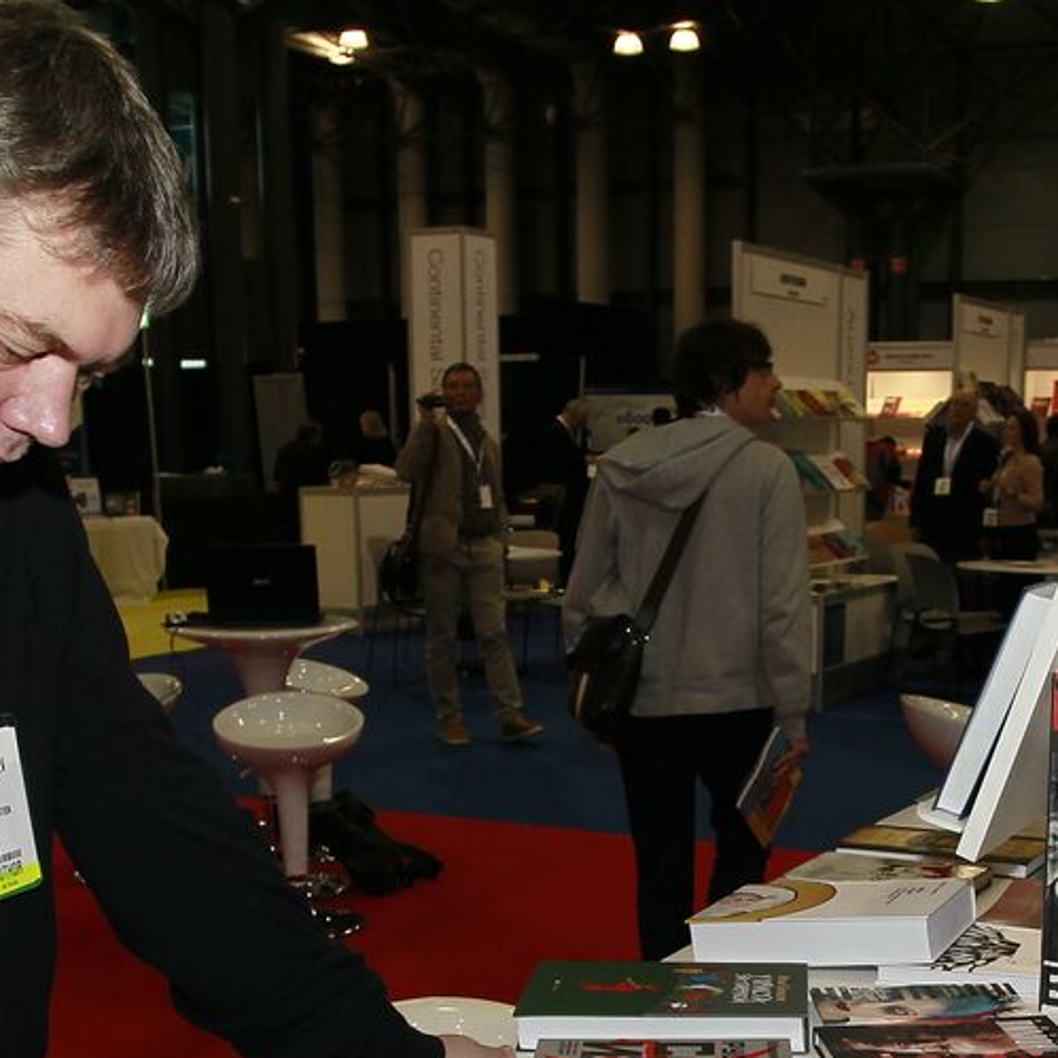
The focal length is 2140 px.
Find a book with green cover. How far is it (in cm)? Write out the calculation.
Location: (664, 1001)
Edge pixels: (520, 1001), (806, 1001)
Size in pixels = 806 − 520 = 286 px
Actual size ≈ 23.1 cm
Distance from the camera = focal length × actual size ÷ size in pixels = 2140 × 23.1 ÷ 286 = 172.8 cm
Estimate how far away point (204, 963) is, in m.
1.514
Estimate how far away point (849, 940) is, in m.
1.941
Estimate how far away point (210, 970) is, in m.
1.516
